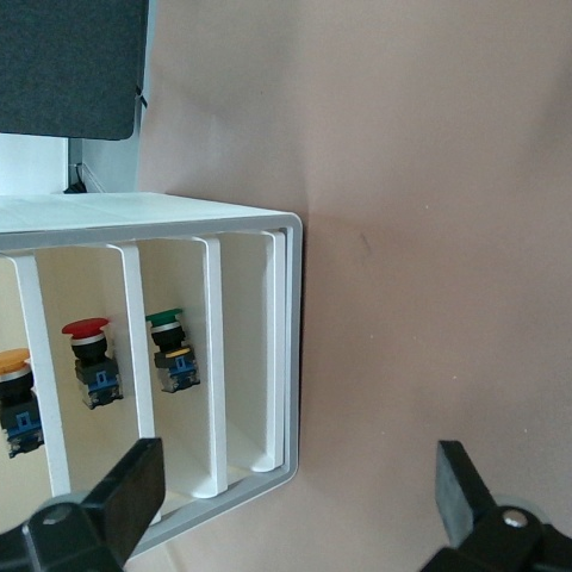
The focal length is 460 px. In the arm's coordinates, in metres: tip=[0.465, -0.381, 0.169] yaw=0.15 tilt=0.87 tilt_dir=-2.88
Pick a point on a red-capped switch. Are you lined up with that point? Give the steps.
Red-capped switch: at (89, 358)
Going straight down, the gripper lands at: (534, 357)
Error right in the image ≈ -0.323 m
Error up in the image ≈ -0.037 m
Image right, in the arm's axes = (cos(yaw), sin(yaw)) = (cos(0.15), sin(0.15)) = (0.989, 0.149)
Image up, in the arm's axes = (-sin(yaw), cos(yaw)) = (-0.149, 0.989)
Move = error right × image right + error up × image up = -0.323 × (0.989, 0.149) + (-0.037) × (-0.149, 0.989) = (-0.314, -0.085) m
Target = tip + move = (0.465, -0.381) + (-0.314, -0.085) = (0.151, -0.466) m
Distance to move = √((-0.314)² + (-0.085)²) = 0.325 m
Lined up (within 0.02 m)? 0.325 ≥ 0.02, so no
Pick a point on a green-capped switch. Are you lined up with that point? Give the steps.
Green-capped switch: at (171, 347)
Going straight down, the gripper lands at: (534, 357)
Error right in the image ≈ -0.302 m
Error up in the image ≈ -0.037 m, ignoring height (the point only appears above the landing spot because of the viewpoint)
Image right, in the arm's axes = (cos(yaw), sin(yaw)) = (cos(0.15), sin(0.15)) = (0.989, 0.149)
Image up, in the arm's axes = (-sin(yaw), cos(yaw)) = (-0.149, 0.989)
Move = error right × image right + error up × image up = -0.302 × (0.989, 0.149) + (-0.037) × (-0.149, 0.989) = (-0.293, -0.082) m
Target = tip + move = (0.465, -0.381) + (-0.293, -0.082) = (0.172, -0.463) m
Distance to move = √((-0.293)² + (-0.082)²) = 0.304 m
Lined up (within 0.02 m)? 0.304 ≥ 0.02, so no
